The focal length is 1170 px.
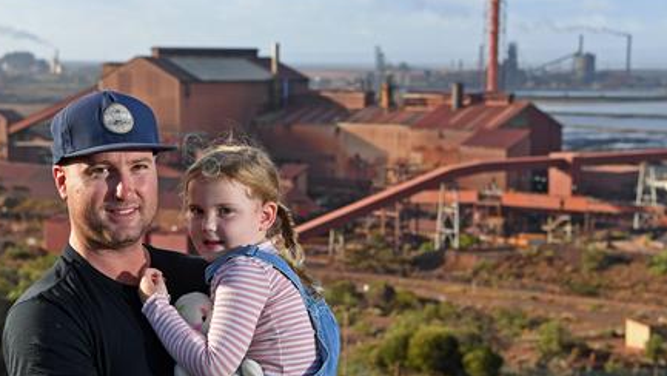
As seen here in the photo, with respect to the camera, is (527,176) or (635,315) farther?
(527,176)

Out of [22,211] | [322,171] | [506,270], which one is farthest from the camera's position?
[322,171]

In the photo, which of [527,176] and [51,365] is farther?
[527,176]

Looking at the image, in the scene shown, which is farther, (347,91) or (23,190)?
(347,91)

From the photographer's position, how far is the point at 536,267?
3527cm

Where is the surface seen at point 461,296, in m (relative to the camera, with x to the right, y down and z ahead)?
(3.47, 2.95, 31.96)

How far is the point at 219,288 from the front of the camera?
3261 mm

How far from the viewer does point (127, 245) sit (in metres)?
3.31

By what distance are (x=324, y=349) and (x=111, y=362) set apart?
0.64 meters

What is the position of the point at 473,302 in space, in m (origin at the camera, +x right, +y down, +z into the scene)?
(3.70, 3.03, 31.09)

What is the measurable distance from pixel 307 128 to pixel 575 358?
33868 mm

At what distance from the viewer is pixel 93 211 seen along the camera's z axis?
3.26 meters

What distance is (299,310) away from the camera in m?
3.35

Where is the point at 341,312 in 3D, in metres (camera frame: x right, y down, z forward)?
(0.19, 3.10, 29.22)

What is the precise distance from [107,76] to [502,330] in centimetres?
3587

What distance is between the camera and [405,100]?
5839cm

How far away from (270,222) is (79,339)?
32.0 inches

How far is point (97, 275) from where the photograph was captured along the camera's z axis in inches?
129

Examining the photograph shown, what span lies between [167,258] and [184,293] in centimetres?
15

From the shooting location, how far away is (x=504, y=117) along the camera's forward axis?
50763mm

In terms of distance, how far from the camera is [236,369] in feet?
10.5

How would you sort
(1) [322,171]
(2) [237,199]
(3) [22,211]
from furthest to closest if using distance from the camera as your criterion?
(1) [322,171]
(3) [22,211]
(2) [237,199]

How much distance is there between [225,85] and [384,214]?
1812 cm
